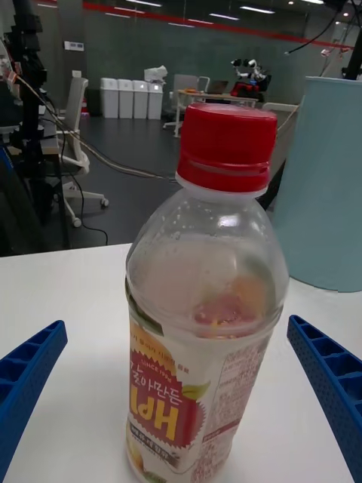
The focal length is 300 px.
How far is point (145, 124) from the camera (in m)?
6.06
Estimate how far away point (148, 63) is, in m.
5.91
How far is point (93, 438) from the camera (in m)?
0.20
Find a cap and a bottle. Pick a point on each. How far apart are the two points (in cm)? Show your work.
Cap: at (213, 146), depth ≈ 8.7 cm
Bottle: at (205, 290), depth ≈ 9.6 cm
Gap across the image ≈ 4.4 cm
Depth gap = 9.6 − 8.7 = 0.9 cm
Straight-line distance = √(gap across the image² + depth gap²) = √(4.4² + 0.9²) = 4.5 cm
